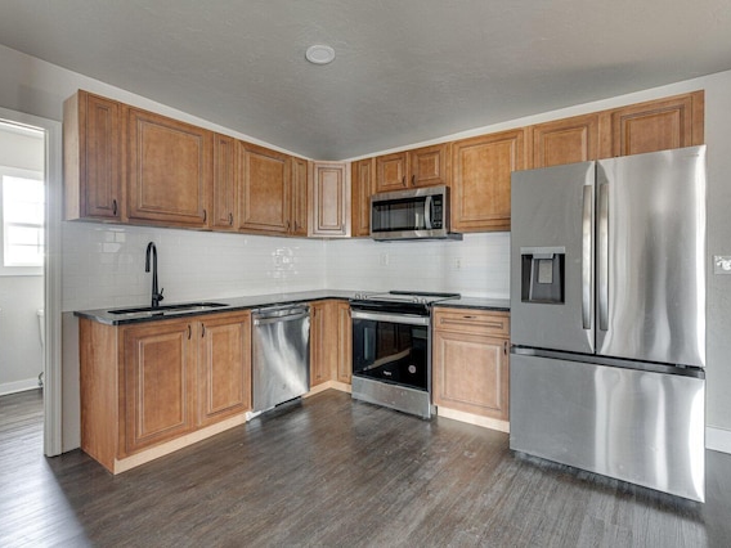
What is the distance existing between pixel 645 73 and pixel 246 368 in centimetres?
349

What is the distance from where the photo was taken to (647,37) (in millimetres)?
2123

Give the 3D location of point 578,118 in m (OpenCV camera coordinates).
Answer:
(1.52, -1.11, 2.76)

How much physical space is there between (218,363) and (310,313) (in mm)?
1000

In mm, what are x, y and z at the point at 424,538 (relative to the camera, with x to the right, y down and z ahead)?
(268, 1208, 1768)

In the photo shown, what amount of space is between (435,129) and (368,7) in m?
1.79

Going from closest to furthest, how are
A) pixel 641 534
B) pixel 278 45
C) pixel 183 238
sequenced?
1. pixel 641 534
2. pixel 278 45
3. pixel 183 238

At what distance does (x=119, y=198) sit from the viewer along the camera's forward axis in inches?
100.0

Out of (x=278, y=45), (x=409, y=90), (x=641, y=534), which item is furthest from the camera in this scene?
(x=409, y=90)

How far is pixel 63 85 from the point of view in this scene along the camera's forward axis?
99.7 inches

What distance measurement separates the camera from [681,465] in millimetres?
2026

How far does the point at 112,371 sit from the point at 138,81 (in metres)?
1.92

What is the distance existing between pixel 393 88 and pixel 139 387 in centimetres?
259

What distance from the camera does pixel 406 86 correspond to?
107 inches

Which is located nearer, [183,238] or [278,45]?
[278,45]

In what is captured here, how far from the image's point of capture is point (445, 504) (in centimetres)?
202

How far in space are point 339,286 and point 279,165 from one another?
62.5 inches

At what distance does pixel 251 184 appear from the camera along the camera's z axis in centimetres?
341

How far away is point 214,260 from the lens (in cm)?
352

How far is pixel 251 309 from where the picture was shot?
308 centimetres

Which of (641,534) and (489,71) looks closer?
(641,534)

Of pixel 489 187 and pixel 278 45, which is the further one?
pixel 489 187

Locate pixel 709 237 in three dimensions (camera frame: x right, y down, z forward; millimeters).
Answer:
(2350, -251, 2634)
